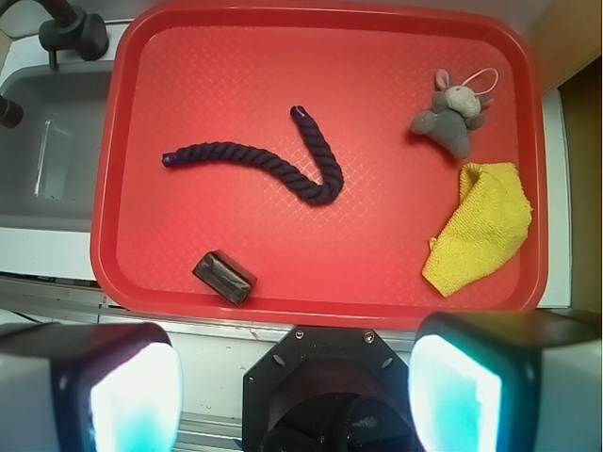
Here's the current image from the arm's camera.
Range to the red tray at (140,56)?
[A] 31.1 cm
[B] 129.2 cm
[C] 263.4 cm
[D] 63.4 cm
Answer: A
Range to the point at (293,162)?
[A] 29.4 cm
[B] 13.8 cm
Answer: A
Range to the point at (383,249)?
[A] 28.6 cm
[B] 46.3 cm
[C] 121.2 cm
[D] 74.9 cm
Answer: A
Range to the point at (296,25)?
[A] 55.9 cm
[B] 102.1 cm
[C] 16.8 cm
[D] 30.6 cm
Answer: D
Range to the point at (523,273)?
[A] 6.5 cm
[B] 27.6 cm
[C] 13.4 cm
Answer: B
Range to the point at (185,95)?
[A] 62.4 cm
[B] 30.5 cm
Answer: B
